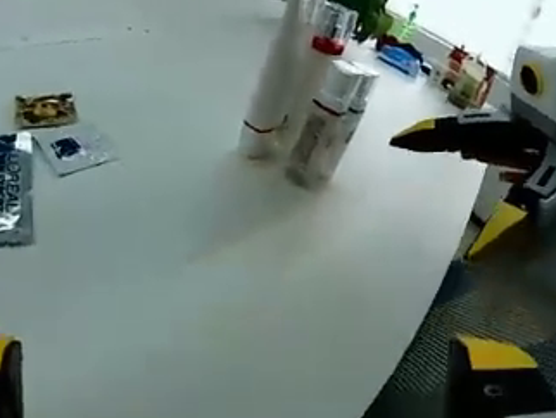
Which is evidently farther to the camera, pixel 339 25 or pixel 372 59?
pixel 372 59

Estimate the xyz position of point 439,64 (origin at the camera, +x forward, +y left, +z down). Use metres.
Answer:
(1.257, -0.652, -0.547)

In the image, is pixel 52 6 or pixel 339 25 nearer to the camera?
pixel 339 25

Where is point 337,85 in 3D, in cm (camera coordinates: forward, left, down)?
(30.0, -5.3, -10.5)

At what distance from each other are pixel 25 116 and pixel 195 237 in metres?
0.209

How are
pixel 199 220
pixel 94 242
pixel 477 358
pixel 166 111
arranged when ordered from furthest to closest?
pixel 166 111 → pixel 199 220 → pixel 94 242 → pixel 477 358

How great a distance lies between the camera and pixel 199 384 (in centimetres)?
17.8

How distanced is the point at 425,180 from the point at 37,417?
508 mm

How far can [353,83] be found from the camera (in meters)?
0.301

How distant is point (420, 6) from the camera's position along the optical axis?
6.852ft

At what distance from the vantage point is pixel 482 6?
185.0 cm

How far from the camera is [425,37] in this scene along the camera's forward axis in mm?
2133

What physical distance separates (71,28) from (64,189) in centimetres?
41.7

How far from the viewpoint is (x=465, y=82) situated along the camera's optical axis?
1037 millimetres

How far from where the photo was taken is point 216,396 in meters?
0.176

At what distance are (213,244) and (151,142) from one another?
131 mm

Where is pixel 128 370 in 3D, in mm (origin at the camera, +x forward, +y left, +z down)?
(167, 75, 87)

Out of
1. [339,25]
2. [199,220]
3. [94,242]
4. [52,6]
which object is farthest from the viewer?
[52,6]

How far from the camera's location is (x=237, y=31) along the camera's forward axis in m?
0.755

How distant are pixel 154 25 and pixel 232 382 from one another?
664 millimetres

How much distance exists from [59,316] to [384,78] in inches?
37.92

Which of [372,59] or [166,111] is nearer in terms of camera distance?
[166,111]

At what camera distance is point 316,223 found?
0.322 meters
